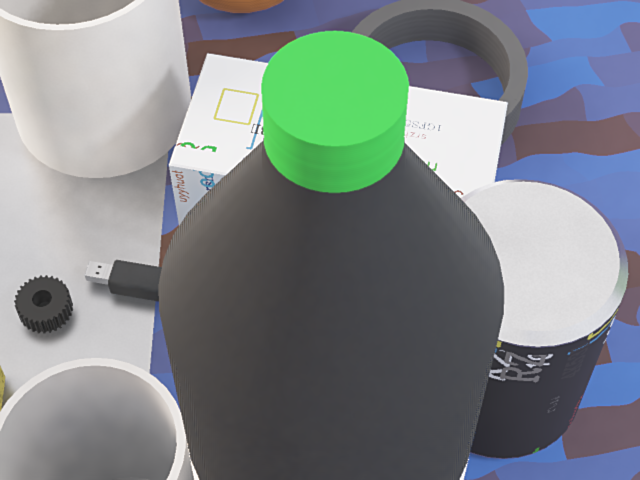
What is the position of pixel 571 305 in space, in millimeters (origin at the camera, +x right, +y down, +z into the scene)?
(91, 24, 460)

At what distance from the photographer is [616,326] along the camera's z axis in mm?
580

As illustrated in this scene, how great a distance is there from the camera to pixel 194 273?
0.301 metres

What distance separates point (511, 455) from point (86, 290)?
0.209 m

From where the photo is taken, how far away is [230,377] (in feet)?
0.974

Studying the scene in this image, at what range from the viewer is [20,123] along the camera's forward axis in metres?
0.615

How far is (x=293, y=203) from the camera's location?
0.267 m

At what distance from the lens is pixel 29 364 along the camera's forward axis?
0.569 m

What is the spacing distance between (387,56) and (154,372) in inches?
13.16

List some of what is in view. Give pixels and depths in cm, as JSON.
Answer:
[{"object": "plug", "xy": [126, 278], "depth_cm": 58.0}, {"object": "can", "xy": [545, 310], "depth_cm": 45.8}]

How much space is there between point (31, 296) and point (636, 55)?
0.337 m

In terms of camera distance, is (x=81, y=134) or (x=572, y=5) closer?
(x=81, y=134)

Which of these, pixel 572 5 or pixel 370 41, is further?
pixel 572 5

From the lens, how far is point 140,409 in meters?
0.473

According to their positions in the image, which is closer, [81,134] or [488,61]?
[81,134]

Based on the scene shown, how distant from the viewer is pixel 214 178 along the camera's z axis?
1.768 feet

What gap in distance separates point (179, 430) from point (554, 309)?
0.464 feet

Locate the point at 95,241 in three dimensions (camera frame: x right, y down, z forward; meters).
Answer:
(-0.108, 0.001, 0.605)
